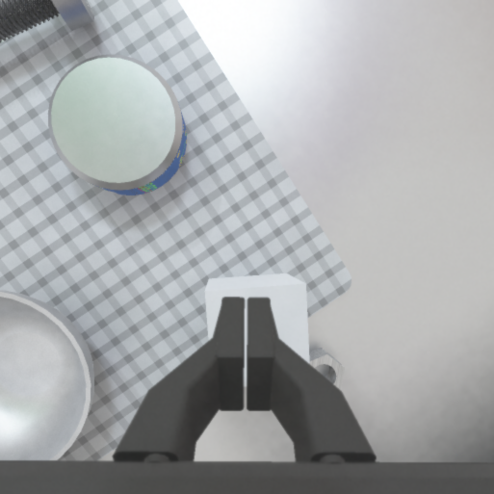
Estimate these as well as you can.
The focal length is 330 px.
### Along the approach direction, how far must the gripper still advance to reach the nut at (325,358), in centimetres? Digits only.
8.3

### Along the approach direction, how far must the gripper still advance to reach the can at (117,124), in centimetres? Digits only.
12.9

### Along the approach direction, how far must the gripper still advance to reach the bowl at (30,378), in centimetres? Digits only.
7.1

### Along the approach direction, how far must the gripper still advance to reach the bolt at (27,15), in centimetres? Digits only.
16.8

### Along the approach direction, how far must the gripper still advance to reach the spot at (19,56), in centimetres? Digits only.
18.0

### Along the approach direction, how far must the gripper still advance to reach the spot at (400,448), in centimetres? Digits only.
6.3

